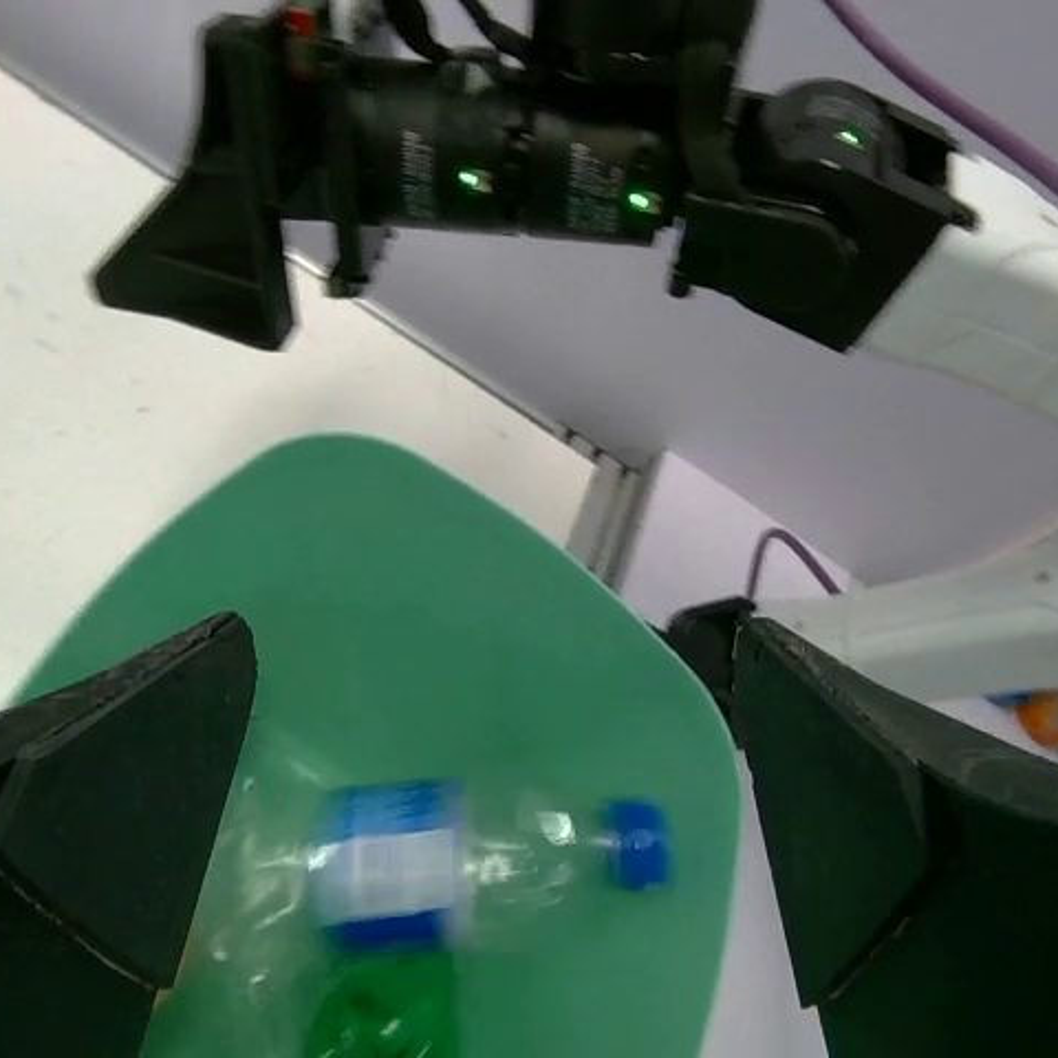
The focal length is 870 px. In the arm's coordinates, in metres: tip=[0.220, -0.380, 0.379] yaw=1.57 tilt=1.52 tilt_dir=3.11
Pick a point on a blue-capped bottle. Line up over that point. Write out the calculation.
Blue-capped bottle: at (486, 849)
Where the gripper would land: (142, 959)
Gap right in the picture ≈ 0.113 m
Gap up in the picture ≈ 0.035 m
Picture right, in the arm's axes = (cos(yaw), sin(yaw)) = (cos(1.57), sin(1.57)) = (0.001, 1.000)
Picture up, in the arm's axes = (-sin(yaw), cos(yaw)) = (-1.000, 0.001)
Move = gap right · picture right + gap up · picture up = 0.113 · (0.001, 1.000) + 0.035 · (-1.000, 0.001) = (-0.035, 0.113) m
New position = tip + move = (0.220, -0.380) + (-0.035, 0.113) = (0.185, -0.267) m
Length of the move = √((-0.035)² + 0.113²) = 0.118 m
Lined up to begin with (within 0.02 m)? 0.118 ≥ 0.02, so no
